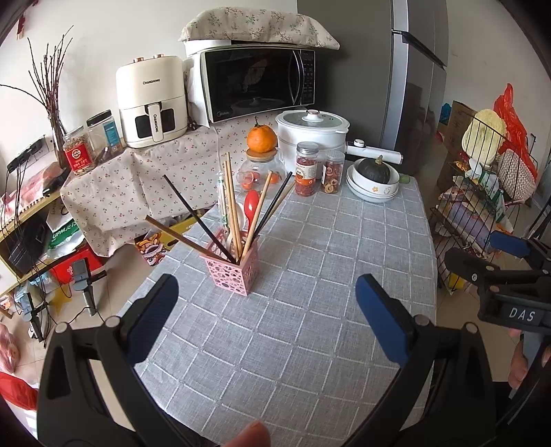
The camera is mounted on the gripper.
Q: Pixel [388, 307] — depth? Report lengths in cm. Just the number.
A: 7.5
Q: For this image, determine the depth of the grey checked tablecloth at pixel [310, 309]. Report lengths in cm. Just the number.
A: 35.1
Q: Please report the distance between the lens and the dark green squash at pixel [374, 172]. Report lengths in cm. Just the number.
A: 52.0
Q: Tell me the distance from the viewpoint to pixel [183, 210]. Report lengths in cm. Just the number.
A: 71.6
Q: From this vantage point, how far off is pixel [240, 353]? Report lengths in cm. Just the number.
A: 29.5
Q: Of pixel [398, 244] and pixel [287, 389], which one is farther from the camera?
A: pixel [398, 244]
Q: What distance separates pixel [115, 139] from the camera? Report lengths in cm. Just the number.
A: 51.8
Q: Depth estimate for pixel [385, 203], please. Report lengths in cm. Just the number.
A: 56.4
